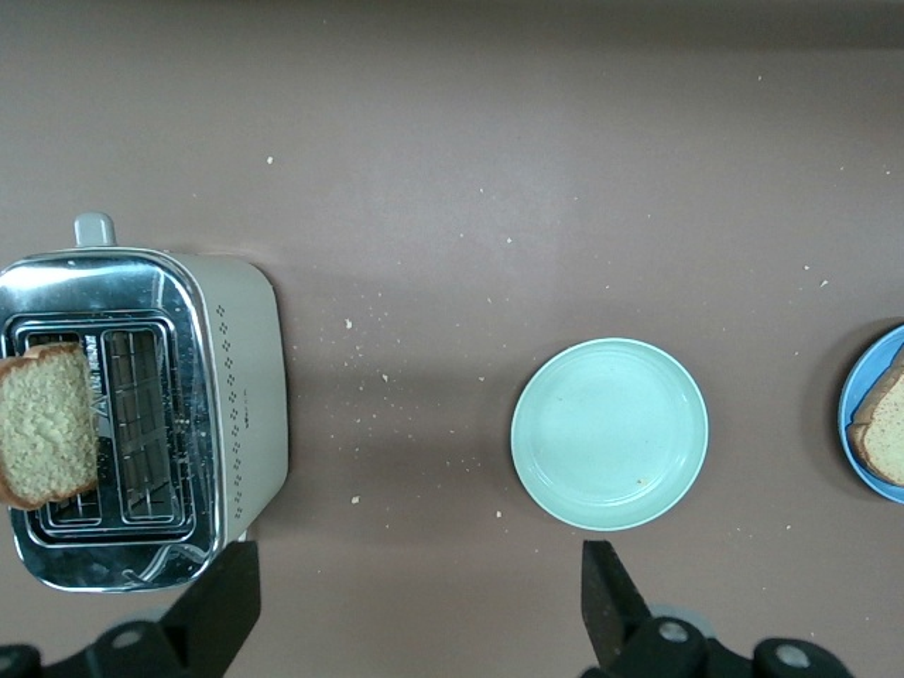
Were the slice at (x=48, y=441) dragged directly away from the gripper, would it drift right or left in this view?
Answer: Left
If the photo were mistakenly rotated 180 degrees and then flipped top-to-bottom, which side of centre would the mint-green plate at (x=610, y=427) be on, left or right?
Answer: Left
